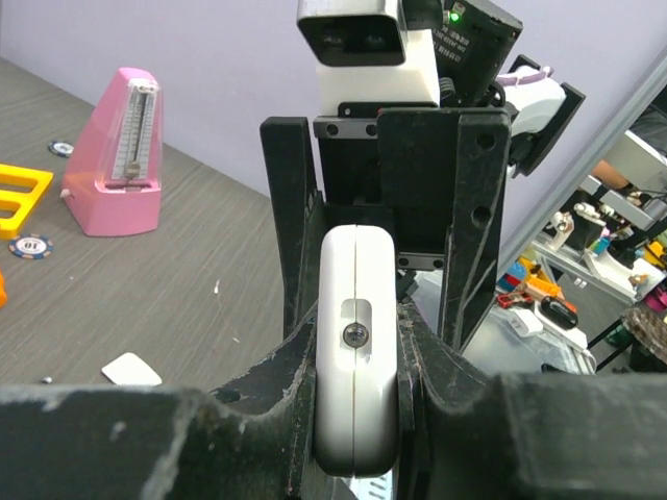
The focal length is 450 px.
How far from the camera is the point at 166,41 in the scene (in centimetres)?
79.0

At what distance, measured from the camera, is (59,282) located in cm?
52.0

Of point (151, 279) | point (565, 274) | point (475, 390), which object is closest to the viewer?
point (475, 390)

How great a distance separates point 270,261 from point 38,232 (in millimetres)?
297

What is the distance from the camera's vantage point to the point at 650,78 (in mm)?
679

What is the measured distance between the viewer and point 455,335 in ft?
0.612

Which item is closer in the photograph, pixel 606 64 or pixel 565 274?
pixel 606 64

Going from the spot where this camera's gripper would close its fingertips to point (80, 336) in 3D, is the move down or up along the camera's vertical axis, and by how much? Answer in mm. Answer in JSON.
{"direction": "down", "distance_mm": 70}

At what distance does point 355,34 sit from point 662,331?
2117mm

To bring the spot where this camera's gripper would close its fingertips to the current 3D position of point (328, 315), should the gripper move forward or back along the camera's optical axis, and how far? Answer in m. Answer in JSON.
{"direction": "back", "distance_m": 0.051}

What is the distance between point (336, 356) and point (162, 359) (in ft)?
1.503

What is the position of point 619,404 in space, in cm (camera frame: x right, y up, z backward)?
(2.2, -1.2, -3.2)

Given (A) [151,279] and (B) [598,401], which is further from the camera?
(A) [151,279]

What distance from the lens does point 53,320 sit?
0.484 m

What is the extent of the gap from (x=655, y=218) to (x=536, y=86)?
58.8 centimetres

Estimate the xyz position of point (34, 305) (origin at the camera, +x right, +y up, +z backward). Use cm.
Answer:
(-30.4, -5.7, -48.7)

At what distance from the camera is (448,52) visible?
246mm

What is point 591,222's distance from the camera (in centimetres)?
128.5

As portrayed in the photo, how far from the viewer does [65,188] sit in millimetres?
613

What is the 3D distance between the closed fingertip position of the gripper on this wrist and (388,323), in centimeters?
5.2

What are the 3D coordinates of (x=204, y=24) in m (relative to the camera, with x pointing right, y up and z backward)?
(-0.212, 0.375, -0.767)

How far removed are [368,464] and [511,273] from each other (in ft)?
3.250

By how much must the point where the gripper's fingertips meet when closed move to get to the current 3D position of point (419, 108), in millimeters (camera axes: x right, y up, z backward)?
(29, 83, -52)

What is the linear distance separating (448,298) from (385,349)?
0.103 m

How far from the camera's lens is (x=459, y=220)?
0.193 metres

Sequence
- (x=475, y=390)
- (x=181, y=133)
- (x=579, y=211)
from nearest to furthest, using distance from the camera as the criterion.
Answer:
(x=475, y=390) → (x=181, y=133) → (x=579, y=211)
